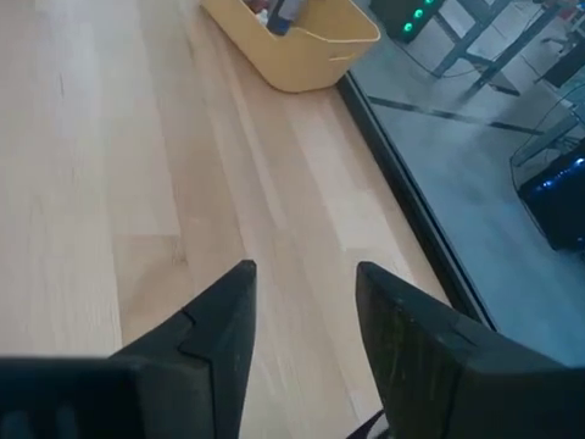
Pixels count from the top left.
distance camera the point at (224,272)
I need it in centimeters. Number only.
27.7

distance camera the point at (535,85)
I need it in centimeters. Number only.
386.2

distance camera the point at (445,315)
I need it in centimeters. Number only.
7.5

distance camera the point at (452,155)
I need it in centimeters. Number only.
260.4

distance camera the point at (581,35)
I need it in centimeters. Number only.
342.9

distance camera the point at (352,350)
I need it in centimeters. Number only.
29.2

